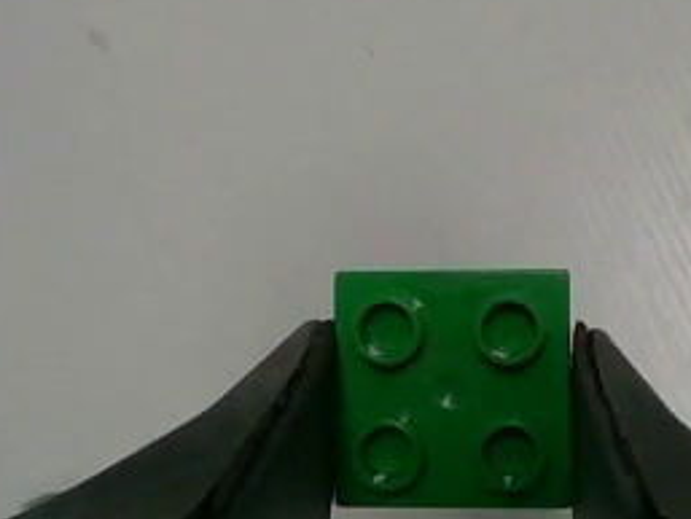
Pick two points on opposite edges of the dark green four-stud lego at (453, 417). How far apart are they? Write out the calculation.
Real span ≈ 3.0 cm
Edges: (453, 272), (453, 506)
Span in pixels = 506 - 272 = 234 px
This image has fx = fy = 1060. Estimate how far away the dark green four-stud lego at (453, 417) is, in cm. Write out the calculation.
Depth = focal length × real span / span in pixels = 1060 × 3.0 / 234 = 13.6 cm
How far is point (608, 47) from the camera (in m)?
0.343
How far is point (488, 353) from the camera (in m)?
0.132
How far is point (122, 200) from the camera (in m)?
0.362
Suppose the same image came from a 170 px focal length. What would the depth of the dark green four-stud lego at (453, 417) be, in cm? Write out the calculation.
Depth = focal length × real span / span in pixels = 170 × 3.0 / 234 = 2.2 cm
